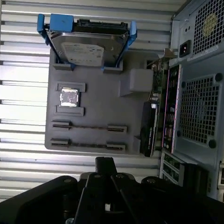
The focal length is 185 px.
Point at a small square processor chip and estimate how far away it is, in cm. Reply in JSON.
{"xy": [68, 96], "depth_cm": 35.4}
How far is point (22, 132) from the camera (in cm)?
37.7
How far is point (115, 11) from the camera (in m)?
0.367
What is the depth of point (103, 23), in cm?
21.5
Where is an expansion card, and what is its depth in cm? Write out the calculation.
Position in the image: (148, 129)
Edges: (148, 156), (156, 60)
Span in the image = sqrt((156 - 148)**2 + (156 - 60)**2) = 96 px
True span ~ 15.6 cm
Distance = focal length * true span / span in the image = 185 * 15.6 / 96 = 30.1 cm
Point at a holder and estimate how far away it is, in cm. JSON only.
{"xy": [96, 93], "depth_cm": 36.6}
